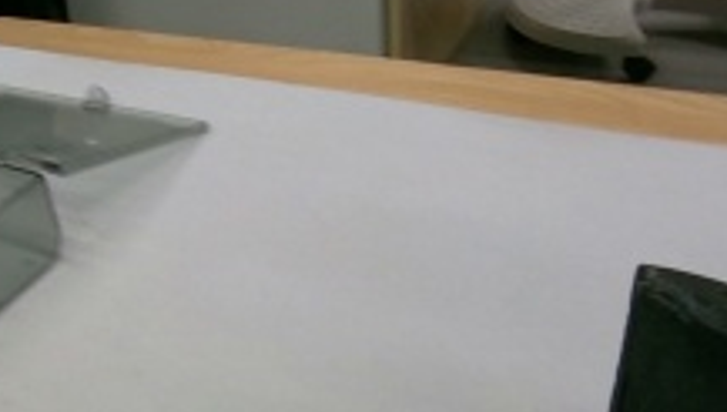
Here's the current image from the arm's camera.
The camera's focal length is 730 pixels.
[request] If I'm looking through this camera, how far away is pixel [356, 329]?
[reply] Its depth is about 28.7 centimetres.
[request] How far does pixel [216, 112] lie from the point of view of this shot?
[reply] It's about 44.5 centimetres away.
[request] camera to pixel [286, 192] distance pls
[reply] Approximately 37.0 centimetres.
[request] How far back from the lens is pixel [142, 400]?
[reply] I'd say 25.7 centimetres.
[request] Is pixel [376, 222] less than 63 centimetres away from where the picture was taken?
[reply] yes
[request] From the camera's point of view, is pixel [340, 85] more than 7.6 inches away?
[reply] yes
